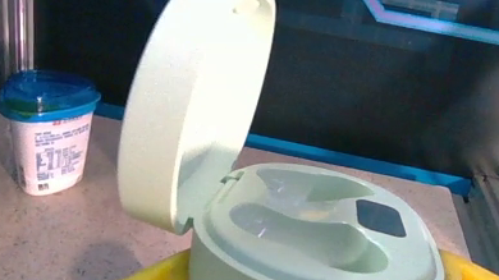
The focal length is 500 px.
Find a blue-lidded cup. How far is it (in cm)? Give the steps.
Pixel: (47, 105)
Opposite edges: (27, 192), (54, 72)
Span in the image = √((54 - 27)² + (192 - 72)²) = 123 px
True span ≈ 12.6 cm
Depth = focal length × true span / span in the image = 500 × 12.6 / 123 = 51.2 cm
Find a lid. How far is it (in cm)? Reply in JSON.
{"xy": [170, 180], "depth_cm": 7.2}
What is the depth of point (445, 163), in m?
0.74
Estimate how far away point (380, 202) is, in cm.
9.6
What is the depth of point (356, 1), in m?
0.69
